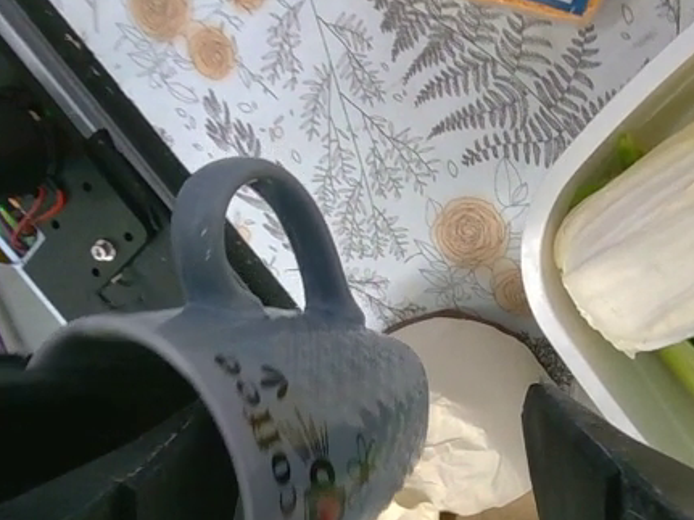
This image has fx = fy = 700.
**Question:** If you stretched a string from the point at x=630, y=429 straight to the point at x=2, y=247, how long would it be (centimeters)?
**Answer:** I get 42.5 cm.

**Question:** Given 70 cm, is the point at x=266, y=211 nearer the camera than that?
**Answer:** yes

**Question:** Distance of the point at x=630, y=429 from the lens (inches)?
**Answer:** Roughly 11.3 in from the viewpoint.

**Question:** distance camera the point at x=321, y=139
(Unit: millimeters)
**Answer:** Its depth is about 390 mm.

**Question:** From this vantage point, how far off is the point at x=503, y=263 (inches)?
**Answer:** Somewhere near 14.6 in.

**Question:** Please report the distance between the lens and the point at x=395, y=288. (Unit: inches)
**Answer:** The depth is 15.8 in.

